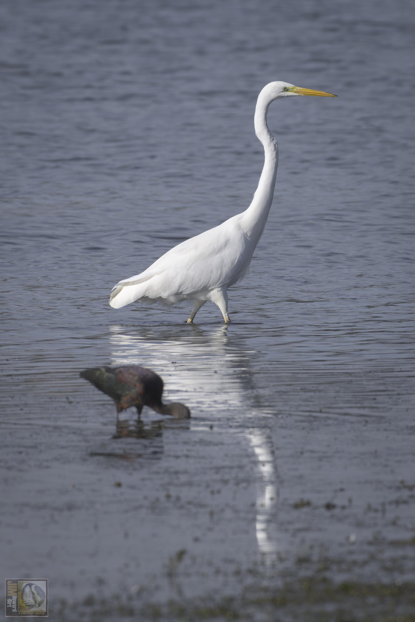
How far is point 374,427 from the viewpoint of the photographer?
10.7m

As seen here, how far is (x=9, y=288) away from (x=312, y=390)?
987cm

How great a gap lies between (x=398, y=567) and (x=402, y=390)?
5.39 m

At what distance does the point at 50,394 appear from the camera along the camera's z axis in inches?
486

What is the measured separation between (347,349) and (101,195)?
20.2 metres

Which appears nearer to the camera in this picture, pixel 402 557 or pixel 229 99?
pixel 402 557

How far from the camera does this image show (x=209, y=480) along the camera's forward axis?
9.00 m

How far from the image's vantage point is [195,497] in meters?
8.56

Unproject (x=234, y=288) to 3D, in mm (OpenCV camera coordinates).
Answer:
(350, -291, 22187)

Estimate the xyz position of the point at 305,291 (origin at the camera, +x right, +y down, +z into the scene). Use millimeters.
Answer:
(1198, -243, 21281)

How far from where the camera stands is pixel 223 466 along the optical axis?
9406 millimetres

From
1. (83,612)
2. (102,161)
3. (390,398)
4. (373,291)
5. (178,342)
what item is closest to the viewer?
(83,612)

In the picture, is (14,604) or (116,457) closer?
(14,604)

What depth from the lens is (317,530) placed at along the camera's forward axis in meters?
7.85

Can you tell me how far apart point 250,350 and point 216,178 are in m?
22.8

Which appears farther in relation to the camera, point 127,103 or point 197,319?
point 127,103

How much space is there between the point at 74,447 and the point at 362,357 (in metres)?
5.07

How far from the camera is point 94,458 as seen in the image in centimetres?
973

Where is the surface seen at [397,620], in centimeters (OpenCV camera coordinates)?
(69, 113, 633)

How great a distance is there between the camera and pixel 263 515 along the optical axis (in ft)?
26.9

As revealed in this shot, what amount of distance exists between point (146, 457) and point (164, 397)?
8.21 feet

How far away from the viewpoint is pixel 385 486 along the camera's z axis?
29.0 feet

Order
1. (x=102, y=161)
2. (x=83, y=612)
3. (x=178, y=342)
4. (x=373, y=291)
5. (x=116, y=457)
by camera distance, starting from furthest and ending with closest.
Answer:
(x=102, y=161)
(x=373, y=291)
(x=178, y=342)
(x=116, y=457)
(x=83, y=612)
